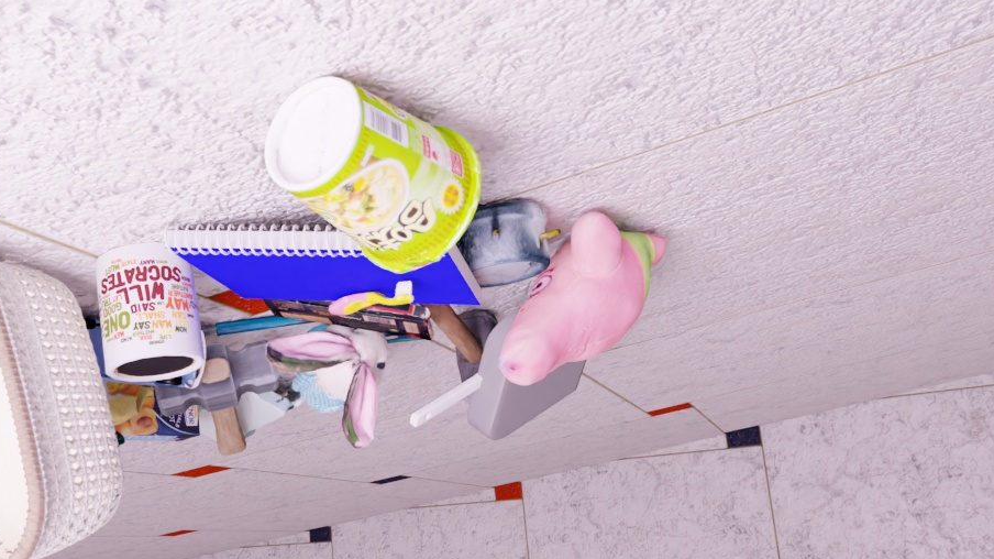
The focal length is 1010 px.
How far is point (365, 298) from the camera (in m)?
0.797
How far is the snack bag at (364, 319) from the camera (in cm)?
90.7
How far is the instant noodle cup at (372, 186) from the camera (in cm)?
60.6
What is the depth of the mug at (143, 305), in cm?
80.1
